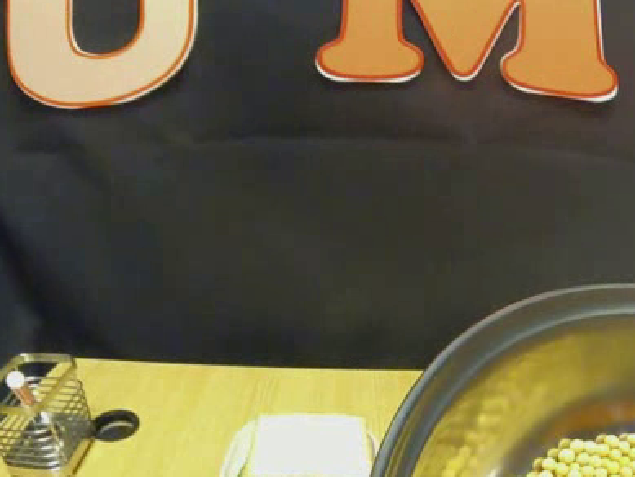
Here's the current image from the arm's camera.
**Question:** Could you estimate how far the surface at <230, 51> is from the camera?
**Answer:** roughly 56.6 cm

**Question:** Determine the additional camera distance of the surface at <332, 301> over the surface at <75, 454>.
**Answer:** roughly 25.1 cm

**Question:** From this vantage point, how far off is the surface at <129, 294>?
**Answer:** roughly 68.5 cm

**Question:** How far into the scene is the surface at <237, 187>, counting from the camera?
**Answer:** roughly 62.4 cm

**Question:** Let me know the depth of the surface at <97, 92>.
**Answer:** roughly 57.9 cm

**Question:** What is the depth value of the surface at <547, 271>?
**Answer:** roughly 63.0 cm

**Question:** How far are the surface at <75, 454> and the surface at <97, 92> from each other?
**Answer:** roughly 47.0 cm

